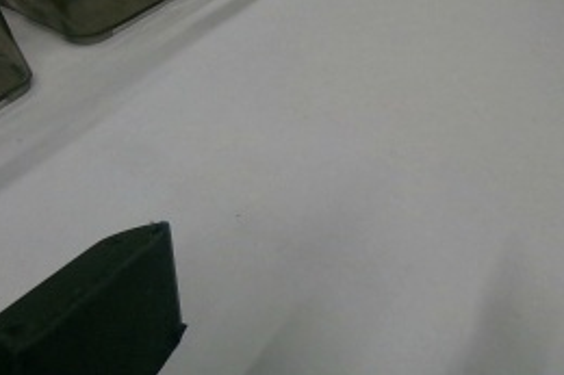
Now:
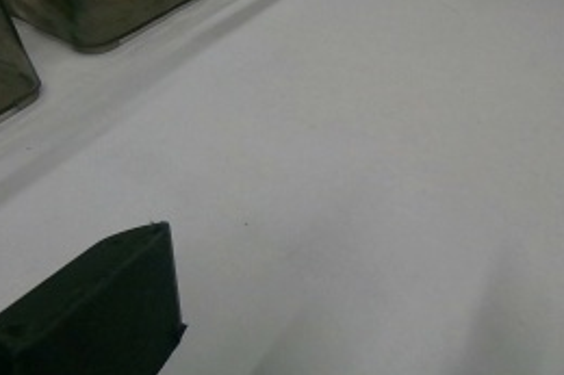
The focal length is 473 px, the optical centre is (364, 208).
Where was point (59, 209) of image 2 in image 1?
[51, 201]
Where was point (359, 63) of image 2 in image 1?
[355, 53]
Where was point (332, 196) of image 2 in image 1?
[327, 187]
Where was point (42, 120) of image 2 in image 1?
[34, 111]
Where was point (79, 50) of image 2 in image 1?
[70, 41]
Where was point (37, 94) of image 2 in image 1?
[29, 85]
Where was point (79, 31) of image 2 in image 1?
[71, 21]
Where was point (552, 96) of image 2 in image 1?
[551, 85]
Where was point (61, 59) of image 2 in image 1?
[53, 50]
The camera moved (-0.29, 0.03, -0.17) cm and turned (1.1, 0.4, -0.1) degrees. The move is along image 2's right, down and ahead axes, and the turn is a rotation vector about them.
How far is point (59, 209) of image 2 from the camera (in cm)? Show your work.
In image 1: (51, 201)
Lens distortion: small
Corrected for the turn = (51, 201) rotated by (-1.1, -0.4, 0.1) degrees = (46, 210)
Disparity in x = 46 − 59 = -13 px
Pixels from centre = 46 − 364 = -318 px
Depth = (focal length × move right − pixels from centre × move ahead) / disparity = (473 × (-0.29) − (-318) × (-0.17)) / (-13) = (-137.17 − 54.06) / (-13) = -191.23 / (-13) = 14.7 cm
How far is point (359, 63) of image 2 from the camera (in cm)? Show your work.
In image 1: (355, 53)
Lens distortion: small
Corrected for the turn = (355, 53) rotated by (-1.1, -0.4, 0.1) degrees = (352, 63)
Disparity in x = 352 − 359 = -7 px, too small to triangulate
Depth ≈ 21.1 cm
